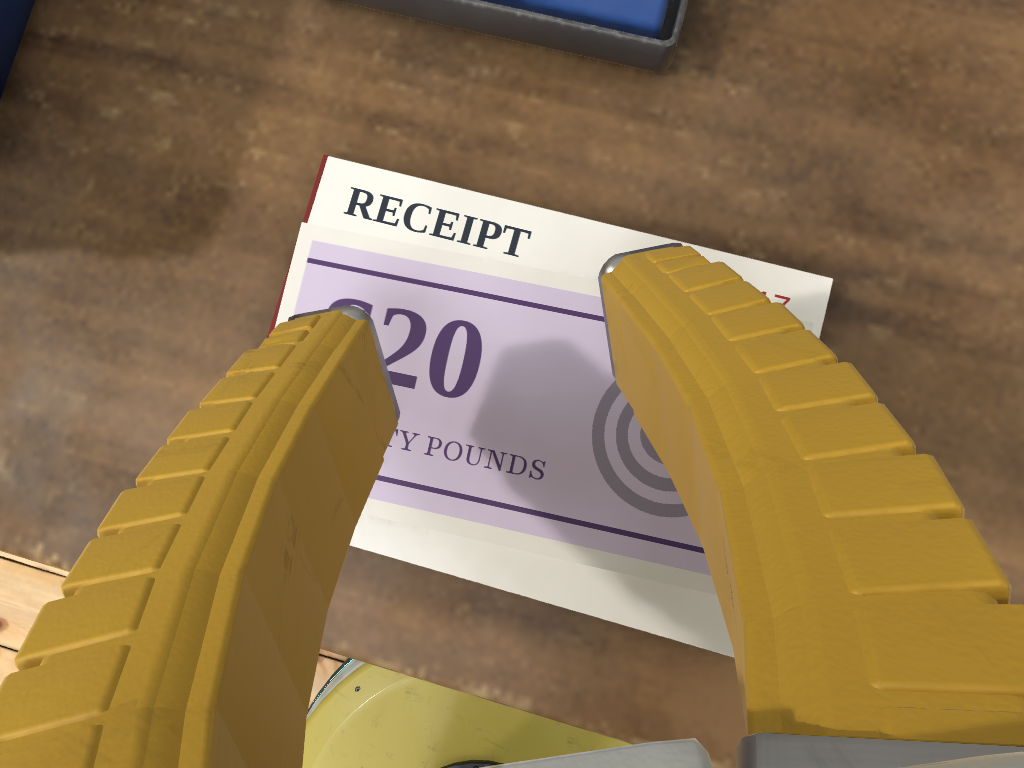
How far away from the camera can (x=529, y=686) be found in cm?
21.1

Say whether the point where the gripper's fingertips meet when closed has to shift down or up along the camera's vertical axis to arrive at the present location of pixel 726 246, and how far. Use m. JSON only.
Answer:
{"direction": "up", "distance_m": 0.030}

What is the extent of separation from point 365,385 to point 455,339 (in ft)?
0.20

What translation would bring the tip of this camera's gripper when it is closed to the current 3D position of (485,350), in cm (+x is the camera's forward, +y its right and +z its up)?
(4.5, -0.4, 0.2)

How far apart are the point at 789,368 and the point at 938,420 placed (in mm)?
128

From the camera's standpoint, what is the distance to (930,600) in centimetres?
7.0

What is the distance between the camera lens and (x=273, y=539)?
0.354ft

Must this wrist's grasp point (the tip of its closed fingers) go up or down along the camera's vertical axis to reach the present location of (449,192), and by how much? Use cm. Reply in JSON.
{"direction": "up", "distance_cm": 4.5}

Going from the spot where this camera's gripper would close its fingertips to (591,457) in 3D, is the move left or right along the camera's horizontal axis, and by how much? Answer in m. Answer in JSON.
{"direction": "right", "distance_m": 0.024}

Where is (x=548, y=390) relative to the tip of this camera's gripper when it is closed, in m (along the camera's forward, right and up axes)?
(0.043, 0.013, -0.009)

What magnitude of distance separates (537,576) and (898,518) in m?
0.14

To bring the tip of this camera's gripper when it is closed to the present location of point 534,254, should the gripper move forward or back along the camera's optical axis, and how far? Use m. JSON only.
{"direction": "forward", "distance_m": 0.048}

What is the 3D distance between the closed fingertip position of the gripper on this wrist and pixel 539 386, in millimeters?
46

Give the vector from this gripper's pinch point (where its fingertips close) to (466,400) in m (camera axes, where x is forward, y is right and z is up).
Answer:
(0.044, -0.008, -0.012)

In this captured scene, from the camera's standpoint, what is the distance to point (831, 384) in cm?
10.2

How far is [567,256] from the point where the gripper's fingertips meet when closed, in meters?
0.06

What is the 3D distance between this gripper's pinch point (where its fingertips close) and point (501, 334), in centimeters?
4.6

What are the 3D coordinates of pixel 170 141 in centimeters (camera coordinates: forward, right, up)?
(23.6, -10.0, 7.1)

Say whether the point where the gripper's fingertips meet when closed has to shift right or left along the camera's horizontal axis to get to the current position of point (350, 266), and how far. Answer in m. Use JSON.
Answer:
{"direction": "left", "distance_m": 0.040}

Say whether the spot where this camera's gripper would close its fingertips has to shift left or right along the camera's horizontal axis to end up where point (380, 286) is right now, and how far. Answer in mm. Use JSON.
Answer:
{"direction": "left", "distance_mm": 32}
